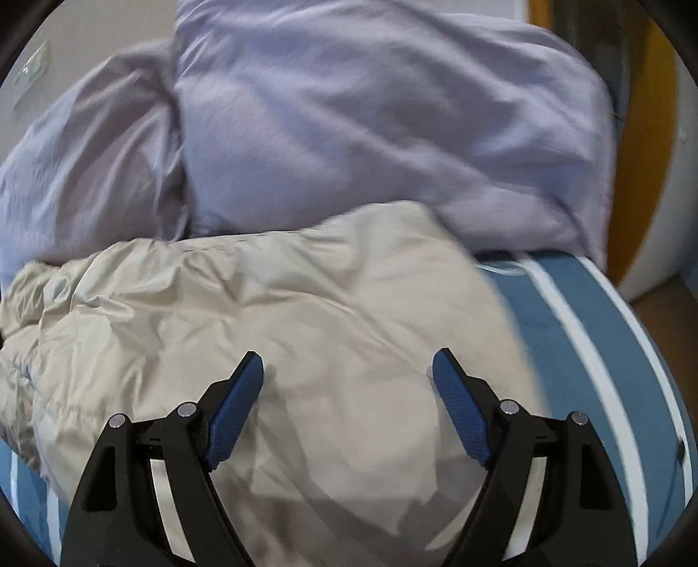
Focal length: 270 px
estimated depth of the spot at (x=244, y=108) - 18.8 cm
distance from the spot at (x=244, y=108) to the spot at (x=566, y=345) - 37.5 cm
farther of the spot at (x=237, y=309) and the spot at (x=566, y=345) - the spot at (x=566, y=345)
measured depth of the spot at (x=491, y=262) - 28.1 cm
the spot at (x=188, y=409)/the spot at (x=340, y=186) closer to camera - the spot at (x=188, y=409)
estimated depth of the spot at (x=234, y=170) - 21.0 cm
